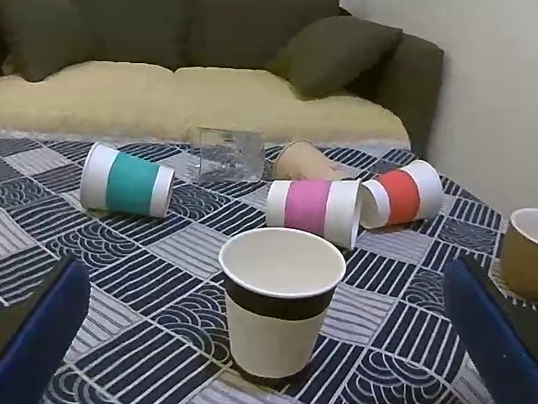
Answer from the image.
Question: Which one is less deep in the scene, the black-and-white cup near (280,280) or the teal-banded cup near (117,180)? Return JSON.
Answer: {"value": "black-and-white cup"}

Question: Please estimate how far the teal-banded cup near (117,180) lies from the black-and-white cup near (280,280). In inches, please. Return JSON.
Answer: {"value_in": 10}

